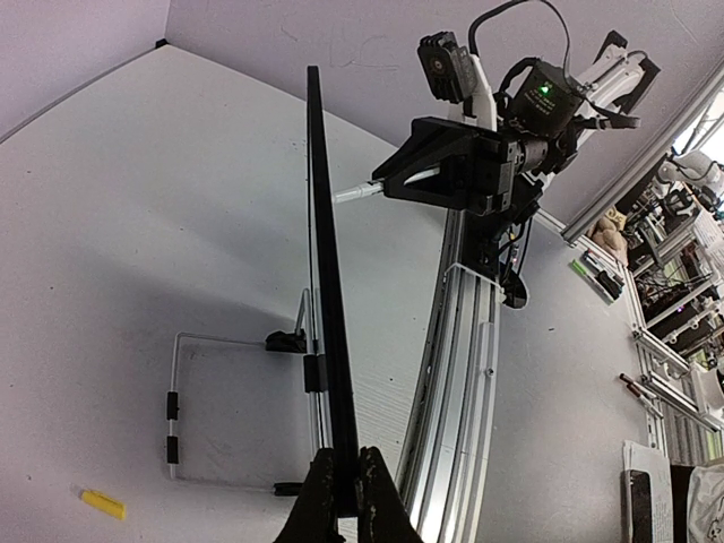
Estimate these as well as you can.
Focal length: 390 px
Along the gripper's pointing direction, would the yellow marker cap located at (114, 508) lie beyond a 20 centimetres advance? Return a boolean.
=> False
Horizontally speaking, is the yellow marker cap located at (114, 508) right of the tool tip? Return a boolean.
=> False
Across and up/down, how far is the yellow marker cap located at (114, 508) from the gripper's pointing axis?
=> Left 21.0 centimetres; down 21.4 centimetres
